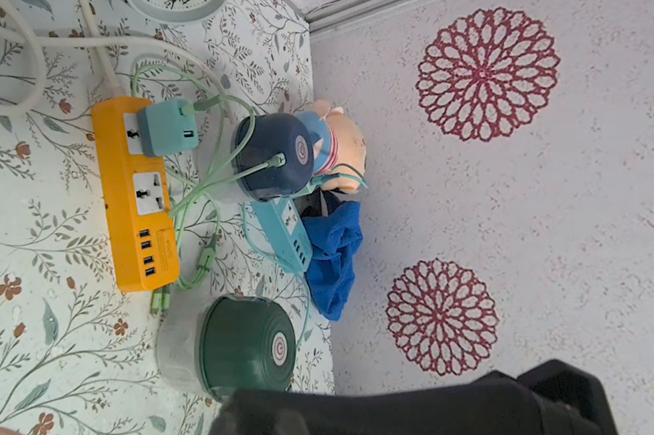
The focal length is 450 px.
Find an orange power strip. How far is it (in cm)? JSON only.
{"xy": [135, 181], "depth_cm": 37.5}
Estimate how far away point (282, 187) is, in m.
0.462
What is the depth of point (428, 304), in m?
0.728
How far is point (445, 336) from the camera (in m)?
0.710
